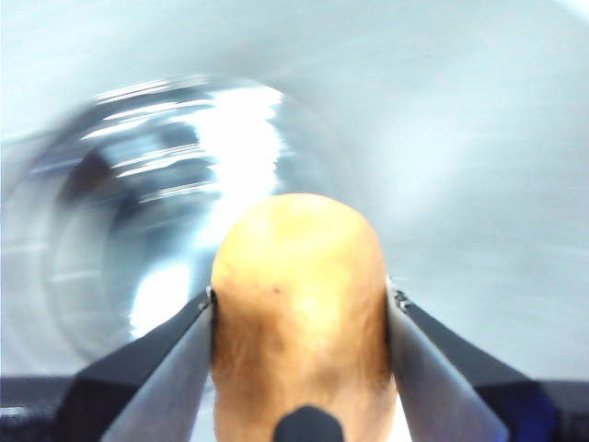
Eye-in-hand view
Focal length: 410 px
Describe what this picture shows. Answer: A gripper holds a rounded, orange-brown item between its two fingers. Behind it, a shiny, silvery round object sits on a pale surface. The background is blurred and brightly lit.
Say the depth of the spot at (300, 304). I need it in metres. Answer: I'd say 0.102 m.
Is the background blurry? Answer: Yes, the background is blurry.
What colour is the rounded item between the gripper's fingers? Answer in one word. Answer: Orange
Is the spot at pixel (258, 22) nearer to the camera than the spot at pixel (329, 308), or the other way round? Answer: The spot at pixel (329, 308) is nearer the lens.
